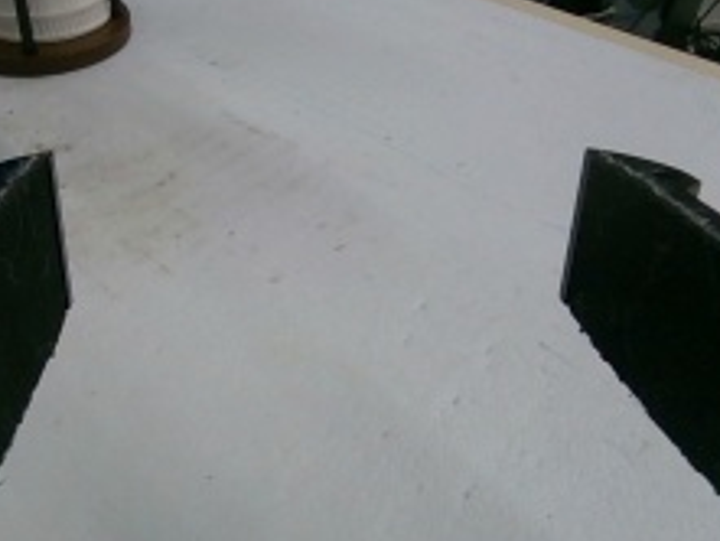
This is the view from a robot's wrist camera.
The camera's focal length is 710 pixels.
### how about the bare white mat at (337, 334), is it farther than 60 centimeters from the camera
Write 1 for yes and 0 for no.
0

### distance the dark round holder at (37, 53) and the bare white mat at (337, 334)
Roughly 24.3 centimeters

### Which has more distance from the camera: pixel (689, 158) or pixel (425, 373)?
Pixel (689, 158)

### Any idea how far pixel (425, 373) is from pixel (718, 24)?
Roughly 230.7 centimeters

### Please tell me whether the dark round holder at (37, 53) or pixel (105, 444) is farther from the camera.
The dark round holder at (37, 53)

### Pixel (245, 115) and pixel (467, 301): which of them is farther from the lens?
Pixel (245, 115)

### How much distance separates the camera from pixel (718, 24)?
Roughly 217.8 centimeters

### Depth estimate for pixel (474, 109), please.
Roughly 38.5 centimeters

